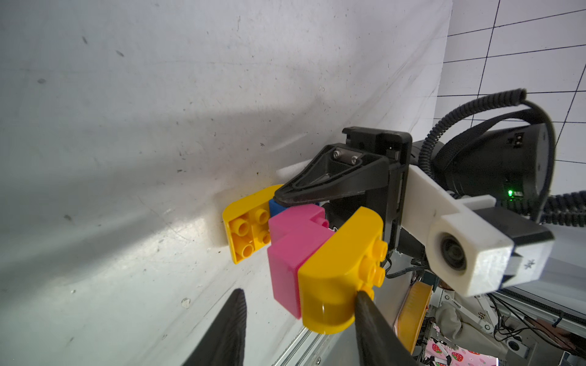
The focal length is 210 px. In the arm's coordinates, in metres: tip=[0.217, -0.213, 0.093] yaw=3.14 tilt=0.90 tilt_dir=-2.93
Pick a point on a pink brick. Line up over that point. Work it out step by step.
Pink brick: pixel (300, 231)
Going straight down, the gripper lands at: (303, 300)
Offset right in the picture ≈ 0.018 m
Offset up in the picture ≈ 0.019 m
Picture right, in the arm's axes = (cos(yaw), sin(yaw)) = (cos(3.14), sin(3.14)) = (-1.000, 0.002)
Picture up, in the arm's axes = (-sin(yaw), cos(yaw)) = (-0.002, -1.000)
Move = offset right × picture right + offset up × picture up = 0.018 × (-1.000, 0.002) + 0.019 × (-0.002, -1.000) = (-0.018, -0.019) m
New position = tip + move = (0.217, -0.213) + (-0.018, -0.019) = (0.199, -0.232) m
Distance to move = √((-0.018)² + (-0.019)²) = 0.026 m
Already lined up (within 0.02 m)? 0.026 ≥ 0.02, so no
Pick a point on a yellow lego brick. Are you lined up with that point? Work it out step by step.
Yellow lego brick: pixel (342, 270)
Going straight down, the gripper lands at: (303, 300)
Offset right in the picture ≈ 0.006 m
Offset up in the picture ≈ 0.020 m
Picture right, in the arm's axes = (cos(yaw), sin(yaw)) = (cos(3.14), sin(3.14)) = (-1.000, 0.002)
Picture up, in the arm's axes = (-sin(yaw), cos(yaw)) = (-0.002, -1.000)
Move = offset right × picture right + offset up × picture up = 0.006 × (-1.000, 0.002) + 0.020 × (-0.002, -1.000) = (-0.006, -0.020) m
New position = tip + move = (0.217, -0.213) + (-0.006, -0.020) = (0.211, -0.233) m
Distance to move = √((-0.006)² + (-0.020)²) = 0.021 m
Lined up (within 0.02 m)? 0.021 ≥ 0.02, so no
